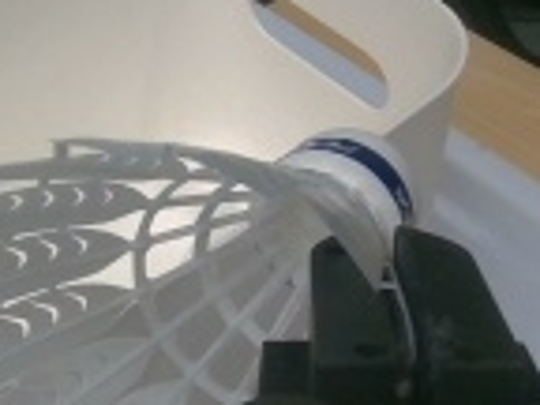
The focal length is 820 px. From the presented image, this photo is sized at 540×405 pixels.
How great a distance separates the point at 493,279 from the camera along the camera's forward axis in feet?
1.22

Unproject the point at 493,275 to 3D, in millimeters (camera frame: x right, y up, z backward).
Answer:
(104, -34, -374)

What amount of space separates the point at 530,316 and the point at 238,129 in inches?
6.43

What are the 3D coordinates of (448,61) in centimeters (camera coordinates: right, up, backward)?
(5.7, 4.4, -26.0)

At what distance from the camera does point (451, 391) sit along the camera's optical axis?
76 mm

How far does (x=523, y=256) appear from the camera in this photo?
38.0 centimetres

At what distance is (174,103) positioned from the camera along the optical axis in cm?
41.1

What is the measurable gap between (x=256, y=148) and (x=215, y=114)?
0.03 meters

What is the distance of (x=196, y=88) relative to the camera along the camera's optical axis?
40.2 cm

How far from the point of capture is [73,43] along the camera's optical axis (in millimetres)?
367

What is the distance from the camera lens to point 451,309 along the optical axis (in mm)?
88

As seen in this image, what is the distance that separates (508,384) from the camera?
0.249 ft

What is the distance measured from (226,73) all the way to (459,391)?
1.056 feet

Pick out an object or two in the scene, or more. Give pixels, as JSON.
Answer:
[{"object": "white plastic shuttlecock", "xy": [91, 298]}]
